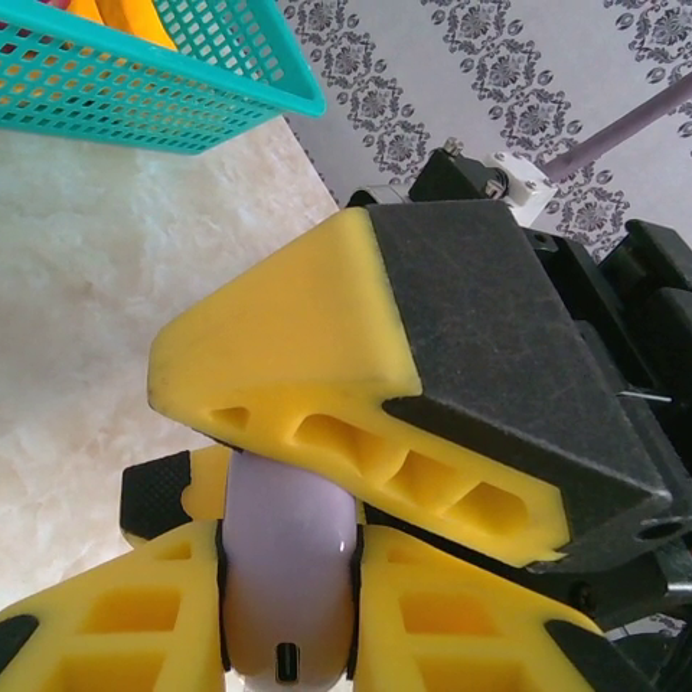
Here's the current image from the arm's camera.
[request] The teal basket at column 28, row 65, left or right of the fingertips, and how much, in inches?
[reply] Seen from the wrist camera, the teal basket is offset from the fingertips by 4.8 in left.
[request] In the wrist image, what vertical offset does the teal basket have from the end effector's pointing axis, in inches?
[reply] In the gripper frame, the vertical correction needed to align with the teal basket is 3.0 in up.
[request] The teal basket — how far ahead of the fingertips along the approach axis, in inches?
[reply] The approach depth from the fingertips to the teal basket is about 8.6 in.
